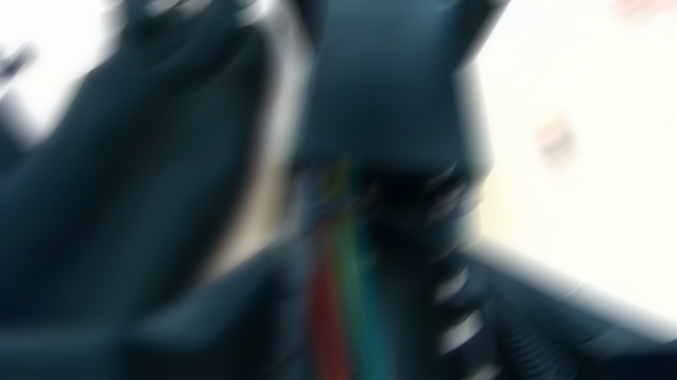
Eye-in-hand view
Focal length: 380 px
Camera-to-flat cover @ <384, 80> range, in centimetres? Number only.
11.6

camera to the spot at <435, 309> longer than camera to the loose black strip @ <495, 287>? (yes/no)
yes

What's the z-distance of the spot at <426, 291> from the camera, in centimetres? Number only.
12.2

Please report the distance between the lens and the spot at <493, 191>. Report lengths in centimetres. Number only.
15.3

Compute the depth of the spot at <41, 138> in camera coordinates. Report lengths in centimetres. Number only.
15.7

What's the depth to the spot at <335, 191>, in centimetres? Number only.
11.2

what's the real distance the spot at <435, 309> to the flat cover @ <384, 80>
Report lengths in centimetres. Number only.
7.3

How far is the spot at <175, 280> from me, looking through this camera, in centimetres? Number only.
11.8

